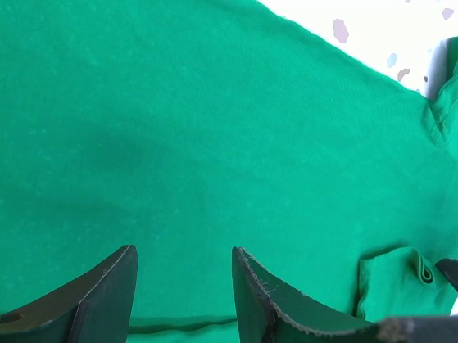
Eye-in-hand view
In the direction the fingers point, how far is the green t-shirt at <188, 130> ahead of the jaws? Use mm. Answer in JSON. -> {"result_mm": 98}
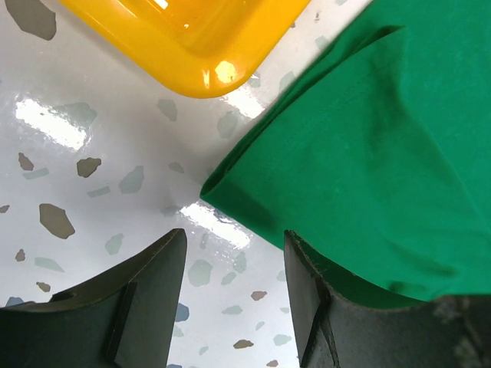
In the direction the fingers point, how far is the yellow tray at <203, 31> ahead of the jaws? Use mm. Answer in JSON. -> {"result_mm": 60}
